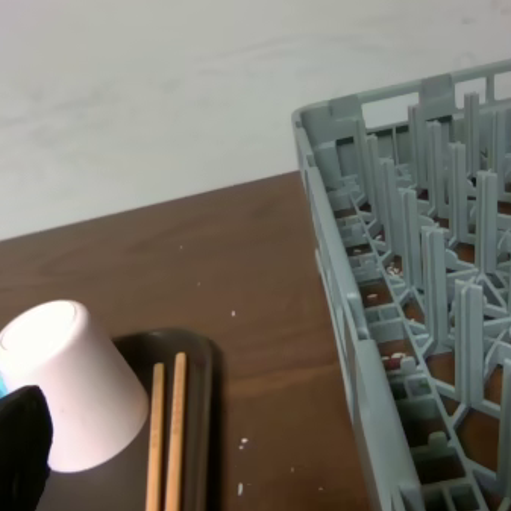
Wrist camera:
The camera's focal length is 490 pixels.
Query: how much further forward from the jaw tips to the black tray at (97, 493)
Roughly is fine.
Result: 5 in
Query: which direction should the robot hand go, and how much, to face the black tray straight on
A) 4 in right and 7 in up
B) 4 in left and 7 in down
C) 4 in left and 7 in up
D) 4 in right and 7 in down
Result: B) 4 in left and 7 in down
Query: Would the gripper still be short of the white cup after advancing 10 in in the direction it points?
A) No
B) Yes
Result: A) No
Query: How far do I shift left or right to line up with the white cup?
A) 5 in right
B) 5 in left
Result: B) 5 in left
